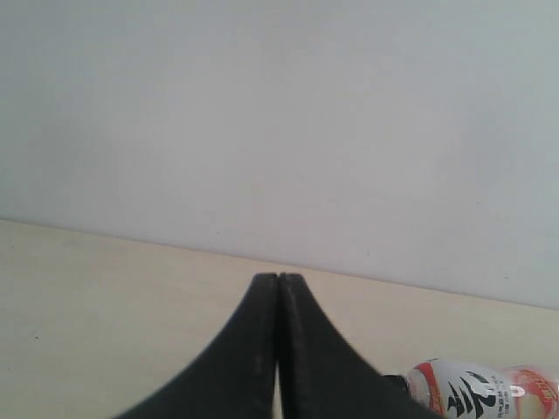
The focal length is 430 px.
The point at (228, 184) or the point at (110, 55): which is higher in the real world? point at (110, 55)
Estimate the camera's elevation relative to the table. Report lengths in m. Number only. 0.319
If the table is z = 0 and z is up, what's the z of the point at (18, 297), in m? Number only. 0.000
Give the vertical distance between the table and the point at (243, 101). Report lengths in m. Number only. 0.256
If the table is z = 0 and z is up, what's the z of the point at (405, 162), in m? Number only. 0.209
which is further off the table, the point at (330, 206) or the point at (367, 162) point at (367, 162)
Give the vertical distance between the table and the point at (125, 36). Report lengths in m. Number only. 0.313
